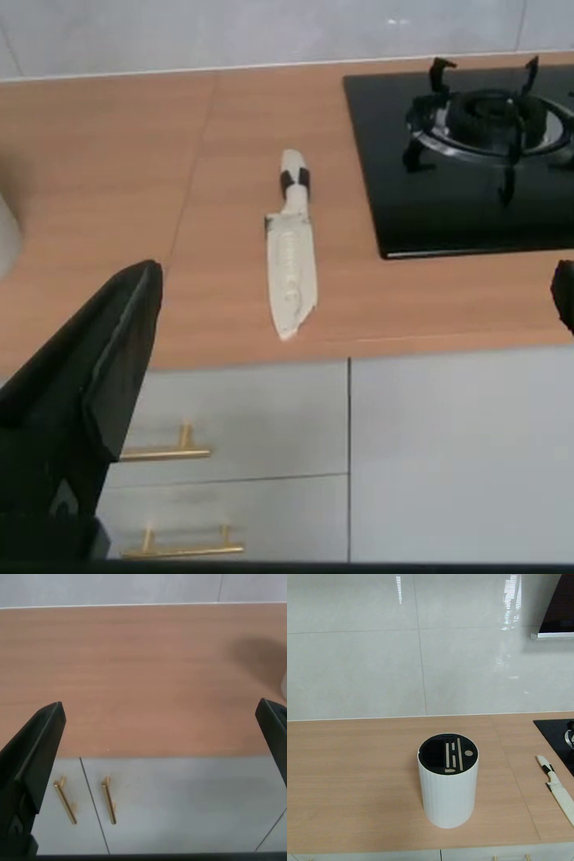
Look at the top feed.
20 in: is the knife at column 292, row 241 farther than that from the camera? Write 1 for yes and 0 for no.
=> 0
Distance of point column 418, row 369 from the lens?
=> 41.0 cm.
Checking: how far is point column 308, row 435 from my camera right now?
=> 50.1 cm.
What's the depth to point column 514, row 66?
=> 71.3 cm.
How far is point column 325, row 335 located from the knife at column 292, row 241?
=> 8.6 cm.
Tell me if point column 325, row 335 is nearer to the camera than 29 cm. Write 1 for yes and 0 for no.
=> 0
